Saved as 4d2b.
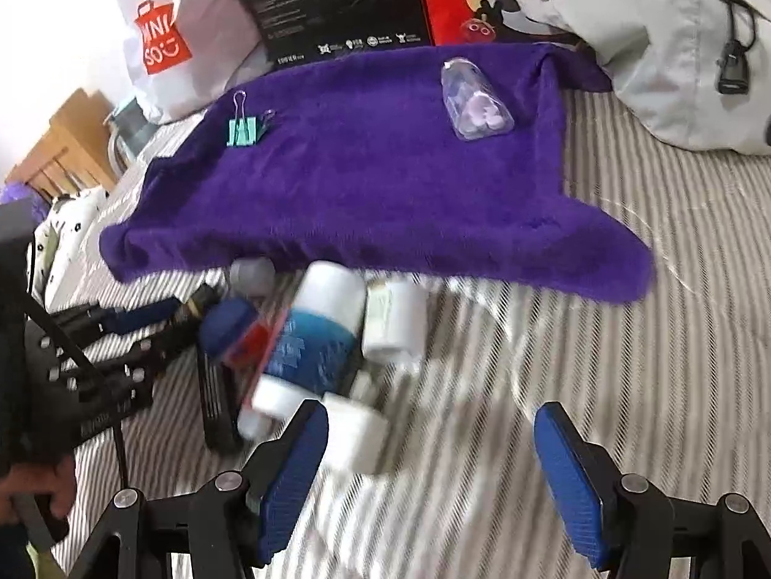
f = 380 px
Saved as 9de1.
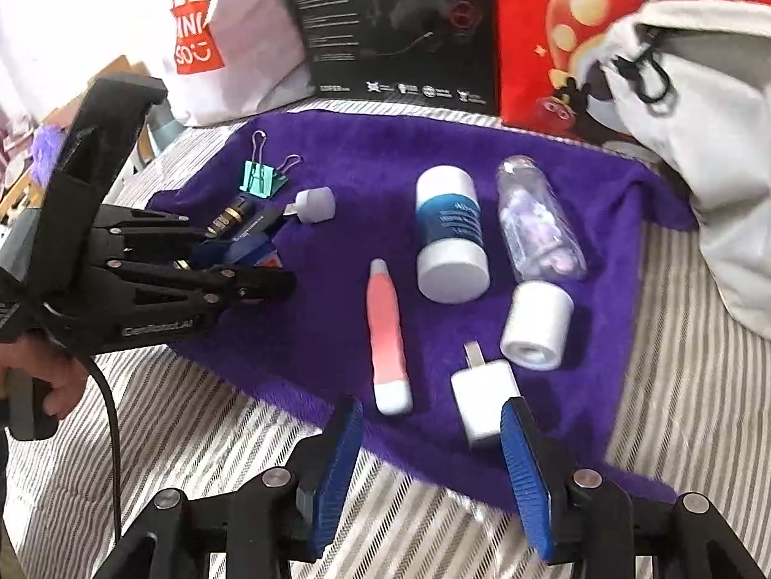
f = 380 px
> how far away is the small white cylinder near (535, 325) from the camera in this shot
Depth: 16 cm.
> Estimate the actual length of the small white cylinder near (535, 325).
I make the small white cylinder near (535, 325) about 4 cm.
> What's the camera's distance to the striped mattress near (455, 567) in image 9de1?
It's 14 cm away.
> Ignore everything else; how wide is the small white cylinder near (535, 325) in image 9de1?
I'd say 3 cm.
